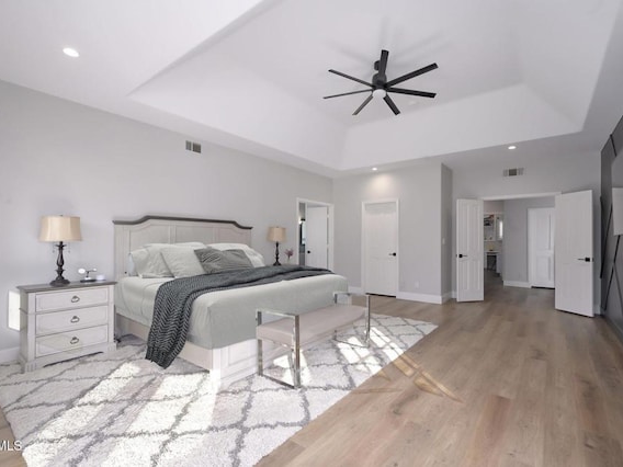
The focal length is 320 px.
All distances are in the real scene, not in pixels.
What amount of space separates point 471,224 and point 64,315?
6.26 m

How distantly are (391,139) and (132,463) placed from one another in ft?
17.6

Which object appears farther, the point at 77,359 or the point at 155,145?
the point at 155,145

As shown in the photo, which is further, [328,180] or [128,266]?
[328,180]

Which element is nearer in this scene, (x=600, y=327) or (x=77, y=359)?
(x=77, y=359)

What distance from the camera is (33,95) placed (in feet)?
11.1

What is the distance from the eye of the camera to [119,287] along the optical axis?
12.1 ft

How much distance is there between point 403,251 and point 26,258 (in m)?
5.57

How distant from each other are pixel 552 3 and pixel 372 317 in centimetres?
396

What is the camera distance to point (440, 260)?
5.76m

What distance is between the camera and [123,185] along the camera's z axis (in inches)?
158

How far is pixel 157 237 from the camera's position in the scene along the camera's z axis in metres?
4.26

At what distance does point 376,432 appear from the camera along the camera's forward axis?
6.37ft

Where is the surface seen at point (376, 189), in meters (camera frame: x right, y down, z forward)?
(1.41, -0.95, 6.69)

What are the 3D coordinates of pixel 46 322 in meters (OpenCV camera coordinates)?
(-2.41, 0.82, 3.01)

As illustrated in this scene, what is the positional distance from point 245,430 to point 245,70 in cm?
377

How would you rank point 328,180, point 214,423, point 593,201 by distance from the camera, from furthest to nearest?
1. point 328,180
2. point 593,201
3. point 214,423

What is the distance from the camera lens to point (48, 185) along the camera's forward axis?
137 inches

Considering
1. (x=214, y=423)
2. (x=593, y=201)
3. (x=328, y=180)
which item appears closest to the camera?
(x=214, y=423)

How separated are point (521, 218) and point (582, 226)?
2.84 metres

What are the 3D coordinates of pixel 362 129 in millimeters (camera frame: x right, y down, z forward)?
(952, -1911, 5773)

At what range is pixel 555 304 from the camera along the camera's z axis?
17.1ft

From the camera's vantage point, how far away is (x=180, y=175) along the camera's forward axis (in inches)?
180
